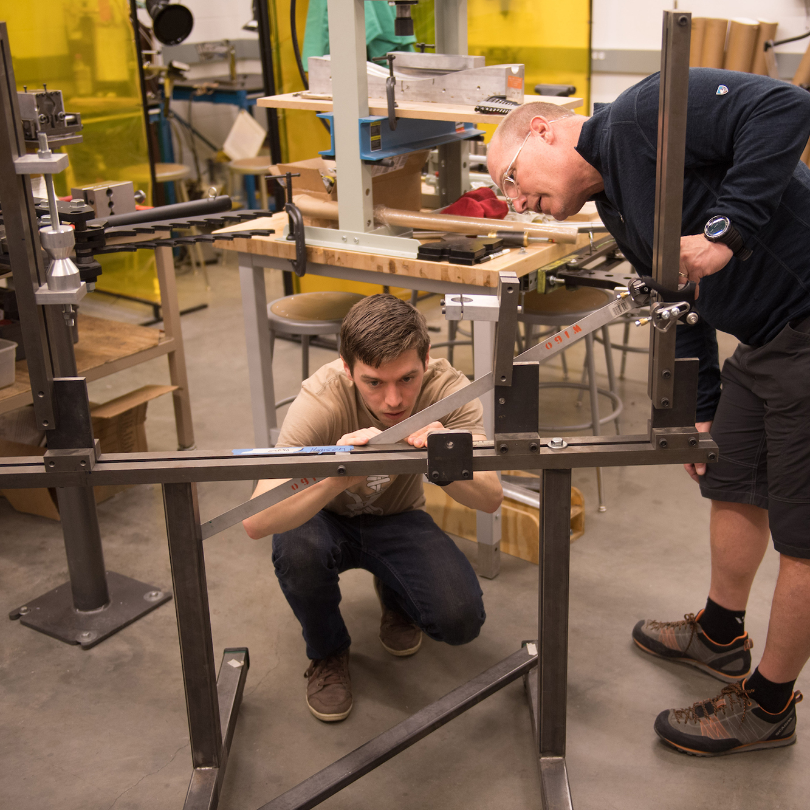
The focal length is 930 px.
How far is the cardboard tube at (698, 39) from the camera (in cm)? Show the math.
Edges: (699, 17), (696, 67)
Real size ≈ 23.5 cm
Size in pixels = √((699 − 696)² + (67 − 17)²) = 50 px
Distance = focal length × real size ÷ size in pixels = 930 × 23.5 ÷ 50 = 437.1 cm
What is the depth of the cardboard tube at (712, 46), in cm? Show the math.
Edges: (716, 18), (712, 67)
Real size ≈ 23.1 cm
Size in pixels = √((716 − 712)² + (67 − 18)²) = 49 px
Distance = focal length × real size ÷ size in pixels = 930 × 23.1 ÷ 49 = 438.4 cm
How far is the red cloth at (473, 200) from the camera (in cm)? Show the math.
Edges: (442, 208), (507, 214)
Real size ≈ 17.8 cm
Size in pixels = √((507 − 442)² + (214 − 208)²) = 65 px
Distance = focal length × real size ÷ size in pixels = 930 × 17.8 ÷ 65 = 254.7 cm
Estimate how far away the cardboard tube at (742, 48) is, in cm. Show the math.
Edges: (745, 18), (737, 71)
Real size ≈ 24.4 cm
Size in pixels = √((745 − 737)² + (71 − 18)²) = 54 px
Distance = focal length × real size ÷ size in pixels = 930 × 24.4 ÷ 54 = 420.2 cm
